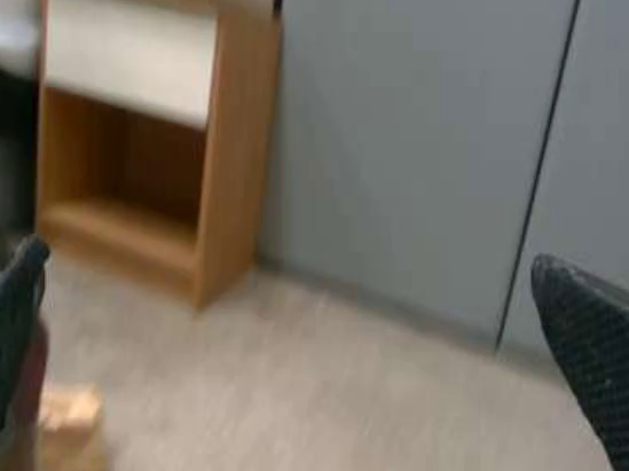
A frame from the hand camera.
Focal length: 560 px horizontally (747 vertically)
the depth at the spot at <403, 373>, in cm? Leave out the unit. 103.6
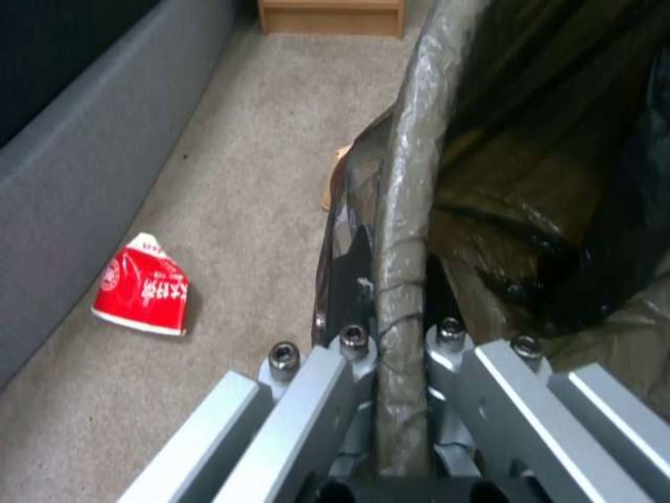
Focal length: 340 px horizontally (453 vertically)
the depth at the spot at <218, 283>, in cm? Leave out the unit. 54.4
